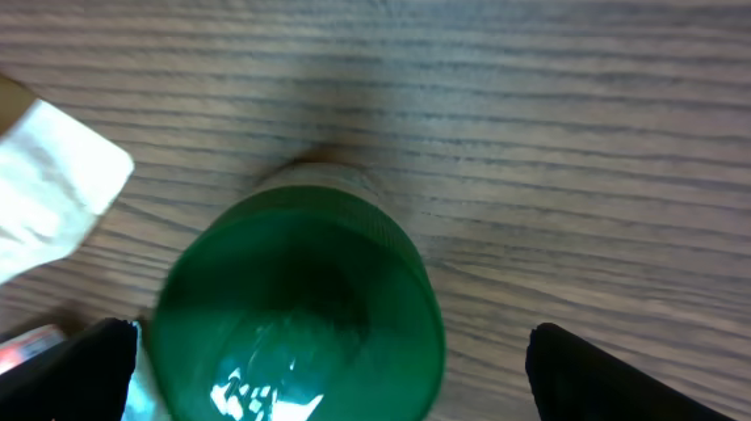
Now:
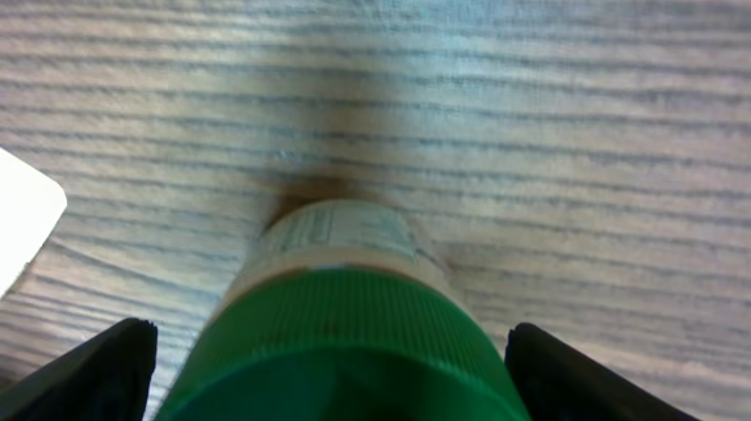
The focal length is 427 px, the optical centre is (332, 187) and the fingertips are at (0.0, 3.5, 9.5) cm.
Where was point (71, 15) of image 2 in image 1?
[144, 14]
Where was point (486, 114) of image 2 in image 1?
[478, 93]
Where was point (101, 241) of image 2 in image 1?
[160, 200]
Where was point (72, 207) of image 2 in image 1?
[137, 171]
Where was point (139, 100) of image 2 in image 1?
[196, 82]
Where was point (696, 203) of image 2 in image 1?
[649, 165]
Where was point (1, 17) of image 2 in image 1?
[88, 17]
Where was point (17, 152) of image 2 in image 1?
[93, 125]
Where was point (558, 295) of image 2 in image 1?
[541, 243]
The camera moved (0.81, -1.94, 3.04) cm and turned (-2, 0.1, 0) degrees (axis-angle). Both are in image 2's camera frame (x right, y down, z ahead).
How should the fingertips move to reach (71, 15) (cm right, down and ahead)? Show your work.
Match in image 1: (144, 14)
Lens distortion: small
Corrected for the turn = (144, 14) rotated by (2, -0.1, 0) degrees = (140, -4)
Parallax in x = 140 - 71 = 69 px
Pixels from centre = 140 - 332 = -192 px
Depth = (focal length · move right - pixels from centre · move ahead) / parallax = (427 · 0.81 - (-192) · 3.04) / 69 = (345.87 - (-583.68)) / 69 = 929.55 / 69 = 13.5 cm
Right of the camera = (x - centre x) · depth / focal length = (71 - 332) · 13.5 / 427 = -8.3 cm
Down from the camera = (y - centre y) · depth / focal length = (15 - 187) · 13.5 / 427 = -5.4 cm
Offset = (right, down, depth) - fingertips = (-8.3, -5.4, 13.5) - (0.0, 3.5, 9.5) = (-8.3, -8.9, 4.0) cm
Would closing now pinch that exact spot? no
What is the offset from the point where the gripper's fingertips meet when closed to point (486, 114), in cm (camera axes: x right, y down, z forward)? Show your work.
Match in image 1: (478, 93)
Lens distortion: small
Corrected for the turn = (478, 93) rotated by (2, -0.1, 0) degrees = (478, 77)
Parallax in y = 77 - 114 = -37 px
Pixels from centre = 77 - 187 = -110 px
Depth = (focal length · move down - pixels from centre · move ahead) / parallax = (427 · (-1.94) - (-110) · 3.04) / (-37) = (-828.38 - (-334.4)) / (-37) = -493.98 / (-37) = 13.4 cm
Right of the camera = (x - centre x) · depth / focal length = (486 - 332) · 13.4 / 427 = 4.8 cm
Down from the camera = (y - centre y) · depth / focal length = (114 - 187) · 13.4 / 427 = -2.3 cm
Offset = (right, down, depth) - fingertips = (4.8, -2.3, 13.4) - (0.0, 3.5, 9.5) = (4.8, -5.8, 3.9) cm
Would closing now pinch that exact spot? no
